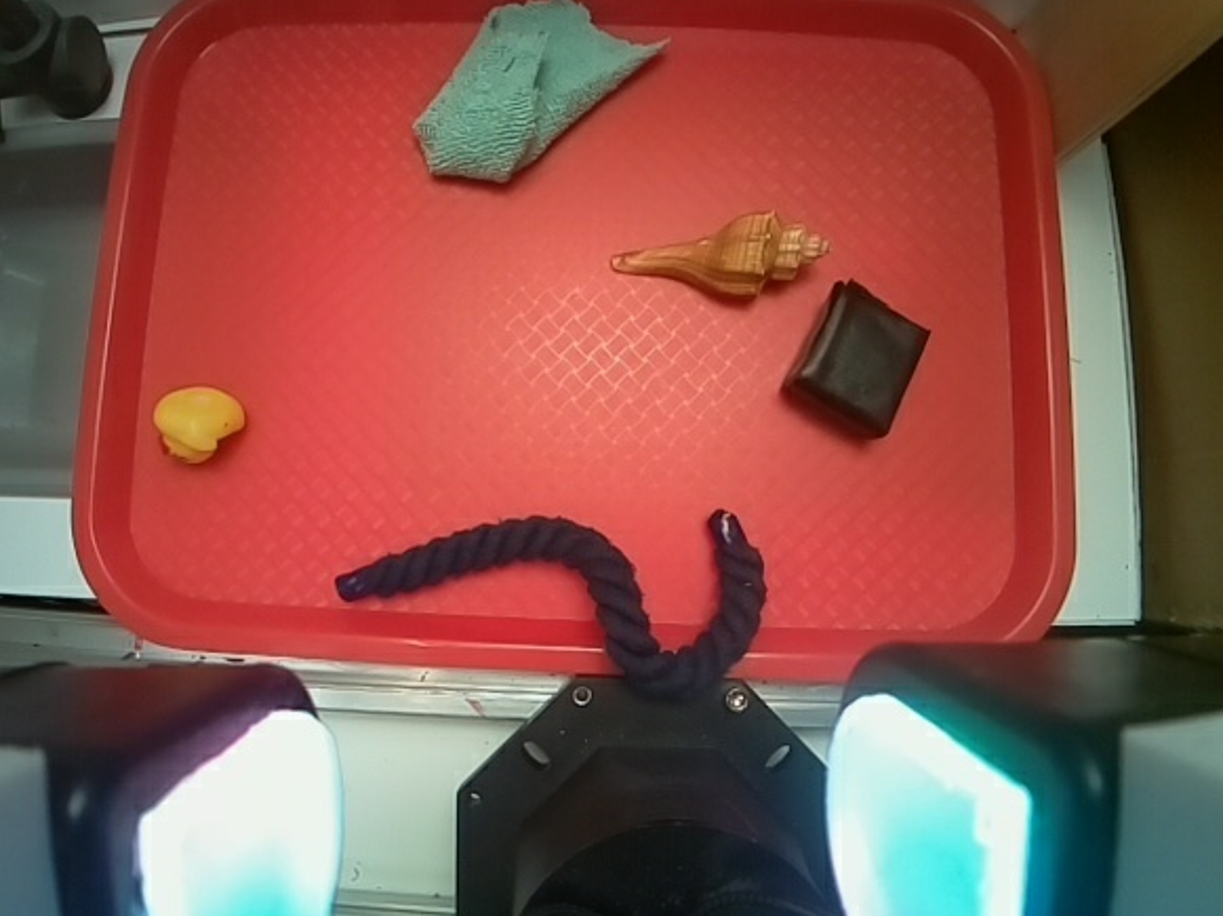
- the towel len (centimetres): 10.1
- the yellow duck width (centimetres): 3.3
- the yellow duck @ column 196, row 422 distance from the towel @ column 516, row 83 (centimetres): 20.1
